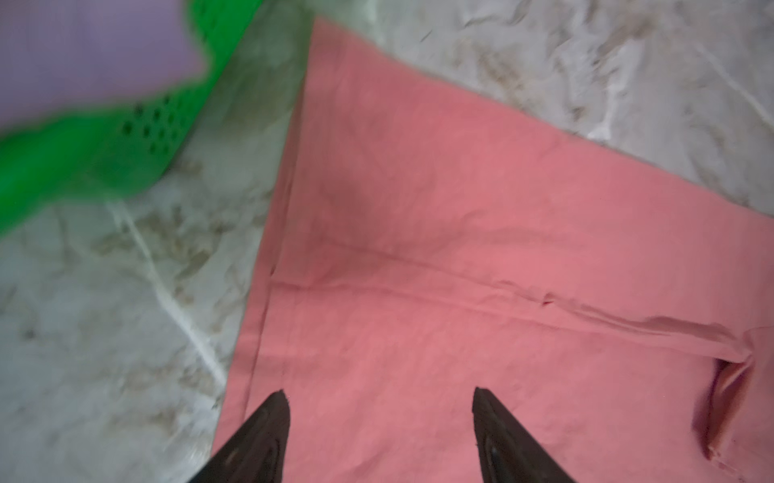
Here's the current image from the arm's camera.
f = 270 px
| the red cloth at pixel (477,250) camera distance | 185 millimeters |
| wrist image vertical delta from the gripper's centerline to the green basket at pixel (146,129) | 79 millimeters up |
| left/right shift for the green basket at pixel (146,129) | 98 millimeters to the left |
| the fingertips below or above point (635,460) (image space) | Above |
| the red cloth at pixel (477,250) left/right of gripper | Right |
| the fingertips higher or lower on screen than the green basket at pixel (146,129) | Lower |
